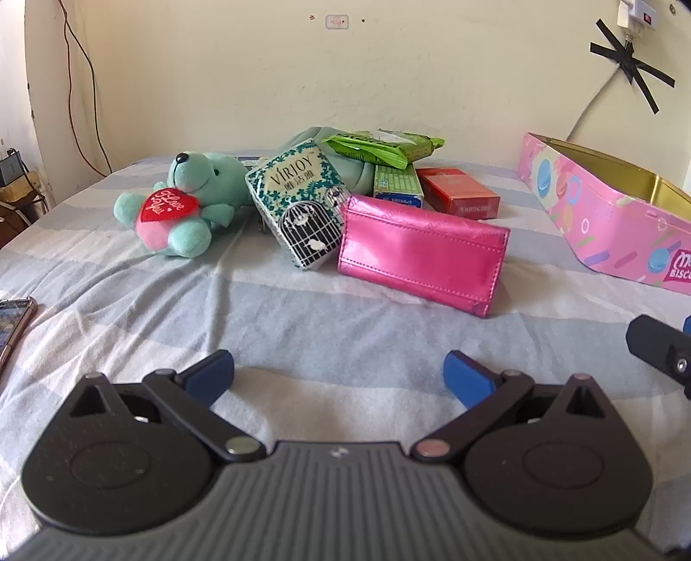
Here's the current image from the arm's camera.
Q1. Camera-to-open pink biscuit tin seen at <605, 233> range, in mm? A rough figure will do. Return JSON.
A1. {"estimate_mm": 195}

Q2. Camera-to-shiny pink wallet seen at <421, 255> range, in mm? A rough figure will do. Return JSON.
A2. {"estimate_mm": 181}

Q3. Camera-to-green wipes pack seen at <384, 146> range, in mm? A rough figure will do. Return JSON.
A3. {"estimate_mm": 285}

Q4. Camera-to-teal plush bear seen at <186, 212> range, in mm? A rough figure will do. Return JSON.
A4. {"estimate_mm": 210}

Q5. Camera-to-pixel <100, 250> range, in mm? A rough figure will do. Return JSON.
A5. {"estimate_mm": 252}

Q6. Camera-to-red box seen at <460, 193> range, in mm? A rough figure will do. Return JSON.
A6. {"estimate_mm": 270}

Q7. Looking at this photo, is the green box seen at <397, 185> farther from the camera than the tissue pack seen at <298, 207>? Return JSON.
A7. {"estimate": true}

